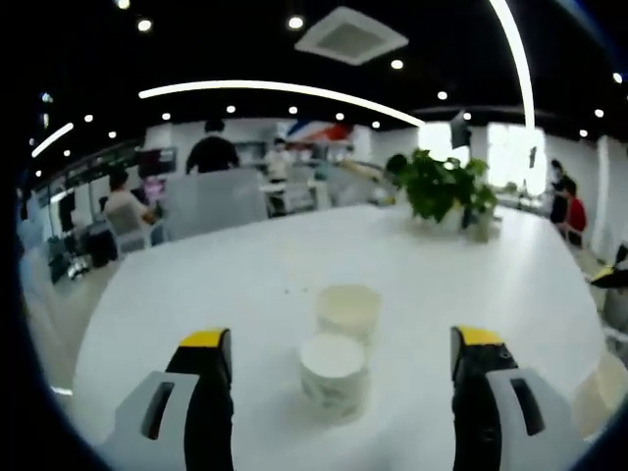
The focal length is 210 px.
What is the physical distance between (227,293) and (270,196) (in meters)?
2.471

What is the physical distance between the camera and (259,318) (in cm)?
29.8

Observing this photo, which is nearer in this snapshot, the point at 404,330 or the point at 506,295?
the point at 404,330

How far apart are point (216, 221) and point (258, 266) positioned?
47.1 centimetres

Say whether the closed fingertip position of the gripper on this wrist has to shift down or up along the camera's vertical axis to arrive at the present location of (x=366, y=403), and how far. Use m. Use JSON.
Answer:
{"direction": "down", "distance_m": 0.115}

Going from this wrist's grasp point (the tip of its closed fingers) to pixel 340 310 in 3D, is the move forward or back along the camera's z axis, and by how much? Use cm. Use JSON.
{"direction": "forward", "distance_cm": 7.8}

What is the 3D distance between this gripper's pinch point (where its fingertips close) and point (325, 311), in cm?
8.2

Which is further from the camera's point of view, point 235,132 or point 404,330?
point 235,132

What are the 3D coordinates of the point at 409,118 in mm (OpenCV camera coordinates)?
(1999, -3308, 4674)

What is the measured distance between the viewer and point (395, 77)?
305.3 cm

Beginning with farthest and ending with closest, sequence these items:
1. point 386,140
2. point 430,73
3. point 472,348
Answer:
point 386,140 → point 430,73 → point 472,348

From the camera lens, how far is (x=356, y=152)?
5953 millimetres

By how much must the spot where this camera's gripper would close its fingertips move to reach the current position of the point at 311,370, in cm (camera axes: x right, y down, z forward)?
(-1.4, 4.1, 0.4)

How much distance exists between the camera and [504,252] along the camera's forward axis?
1.651ft

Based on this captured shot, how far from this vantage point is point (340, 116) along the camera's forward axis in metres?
5.378

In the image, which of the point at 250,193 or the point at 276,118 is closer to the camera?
the point at 250,193

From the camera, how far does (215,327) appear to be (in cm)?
26.7

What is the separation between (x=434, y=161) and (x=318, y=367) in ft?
2.175

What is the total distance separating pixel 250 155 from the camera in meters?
4.329

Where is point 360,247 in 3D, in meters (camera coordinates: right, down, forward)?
(0.070, 0.018, 0.579)

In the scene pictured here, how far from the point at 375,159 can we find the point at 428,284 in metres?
6.679

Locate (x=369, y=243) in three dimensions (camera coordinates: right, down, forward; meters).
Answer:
(0.101, 0.007, 0.612)

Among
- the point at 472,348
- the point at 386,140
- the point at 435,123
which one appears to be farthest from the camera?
the point at 386,140

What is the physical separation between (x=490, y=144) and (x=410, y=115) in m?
2.255

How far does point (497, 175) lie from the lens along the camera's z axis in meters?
3.710

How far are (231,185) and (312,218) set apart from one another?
15.65 inches

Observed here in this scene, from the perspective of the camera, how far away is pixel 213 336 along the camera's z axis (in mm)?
89
